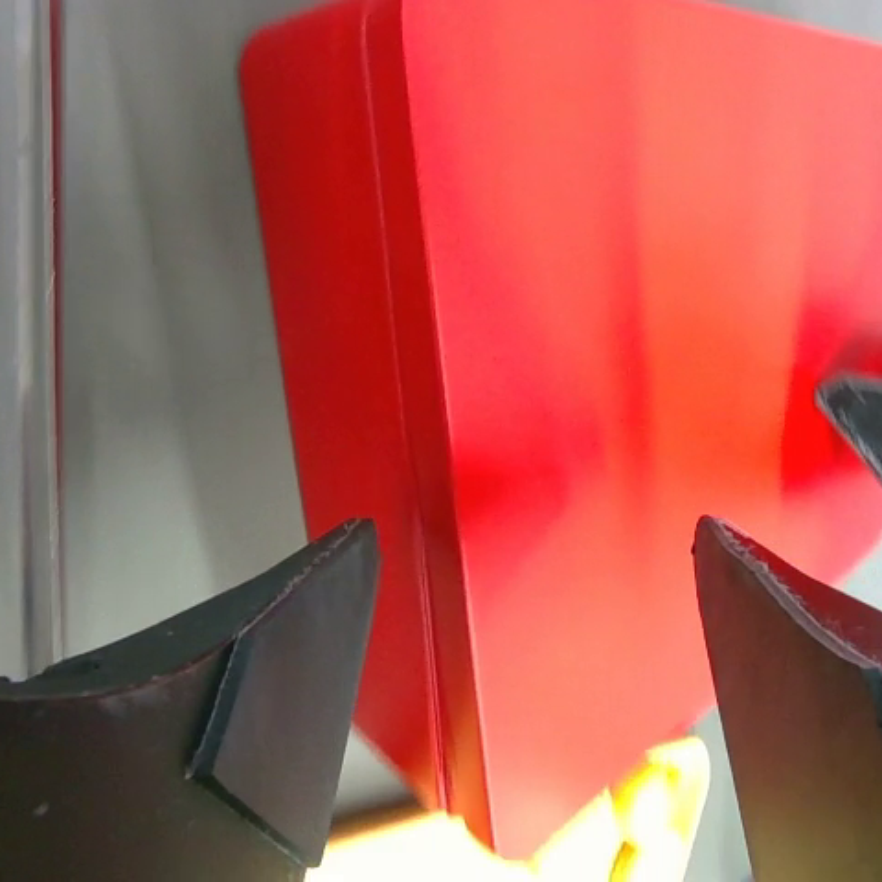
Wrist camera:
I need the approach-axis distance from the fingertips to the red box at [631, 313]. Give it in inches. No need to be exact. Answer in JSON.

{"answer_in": 2}

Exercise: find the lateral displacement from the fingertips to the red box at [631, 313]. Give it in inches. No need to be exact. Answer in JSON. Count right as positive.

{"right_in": 1}

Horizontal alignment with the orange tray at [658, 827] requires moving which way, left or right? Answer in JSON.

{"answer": "right"}

